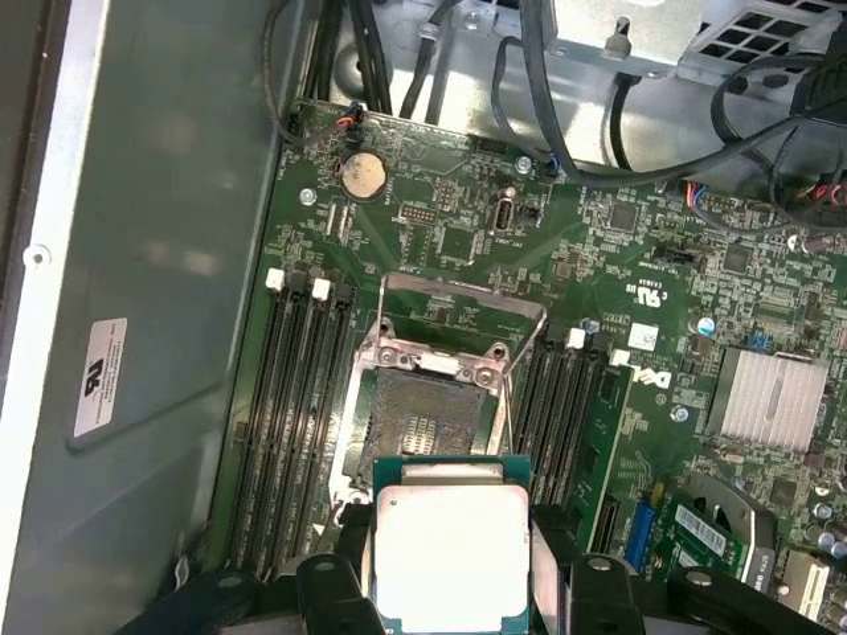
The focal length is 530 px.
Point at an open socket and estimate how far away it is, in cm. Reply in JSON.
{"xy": [424, 409], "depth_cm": 24.7}
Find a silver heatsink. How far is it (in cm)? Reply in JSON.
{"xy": [773, 396], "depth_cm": 24.3}
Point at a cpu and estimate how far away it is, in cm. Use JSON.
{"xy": [453, 550], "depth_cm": 13.9}
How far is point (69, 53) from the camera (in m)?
0.10
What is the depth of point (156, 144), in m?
0.14
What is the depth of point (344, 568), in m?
0.10
